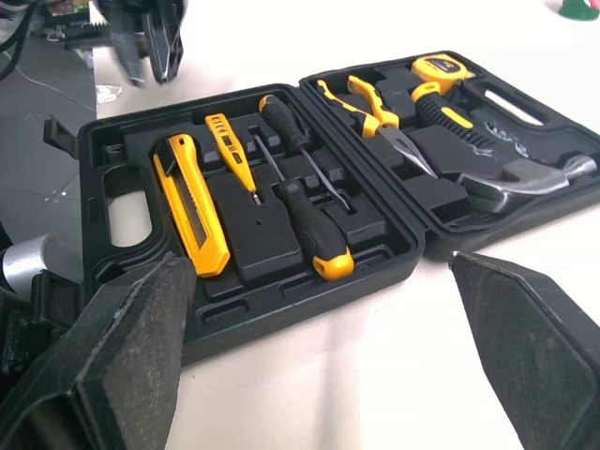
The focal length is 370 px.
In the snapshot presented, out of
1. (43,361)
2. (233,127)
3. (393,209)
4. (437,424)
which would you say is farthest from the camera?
(233,127)

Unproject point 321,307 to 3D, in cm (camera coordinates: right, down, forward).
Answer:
(1.3, 4.6, 20.7)

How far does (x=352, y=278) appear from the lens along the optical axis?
0.684 feet

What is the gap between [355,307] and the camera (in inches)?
8.60

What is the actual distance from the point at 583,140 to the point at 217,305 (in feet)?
1.04

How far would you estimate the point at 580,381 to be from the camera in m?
0.06

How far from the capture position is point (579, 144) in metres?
0.29

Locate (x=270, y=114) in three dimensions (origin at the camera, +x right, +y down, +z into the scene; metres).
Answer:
(-0.024, -0.097, 0.322)

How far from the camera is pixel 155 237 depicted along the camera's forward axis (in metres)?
0.23

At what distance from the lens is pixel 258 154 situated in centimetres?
30.1

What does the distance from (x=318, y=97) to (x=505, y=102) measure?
180 mm

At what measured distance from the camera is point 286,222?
24.0 centimetres

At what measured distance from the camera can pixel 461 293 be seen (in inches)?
3.73

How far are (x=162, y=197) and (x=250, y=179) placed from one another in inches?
2.48

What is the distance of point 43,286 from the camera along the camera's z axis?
17.0 centimetres

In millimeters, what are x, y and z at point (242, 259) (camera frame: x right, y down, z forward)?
(-33, 20, 221)

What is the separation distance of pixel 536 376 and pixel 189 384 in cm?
16.9

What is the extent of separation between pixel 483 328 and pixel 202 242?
174mm

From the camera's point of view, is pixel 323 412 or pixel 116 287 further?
pixel 323 412

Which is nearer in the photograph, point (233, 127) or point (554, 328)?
point (554, 328)

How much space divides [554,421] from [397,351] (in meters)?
0.14

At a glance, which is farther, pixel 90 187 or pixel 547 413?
pixel 90 187

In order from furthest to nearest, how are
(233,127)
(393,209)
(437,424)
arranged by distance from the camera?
(233,127) → (393,209) → (437,424)
